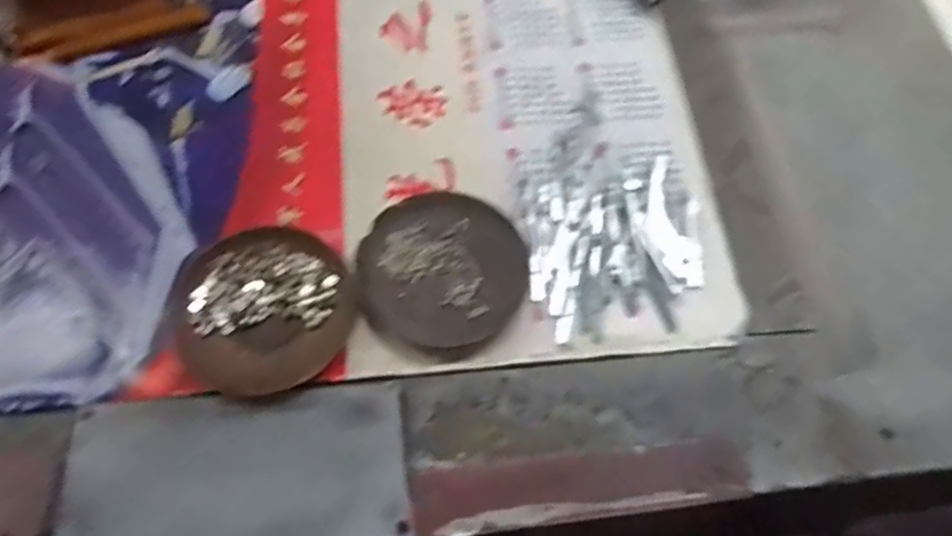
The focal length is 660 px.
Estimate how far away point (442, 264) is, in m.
0.450
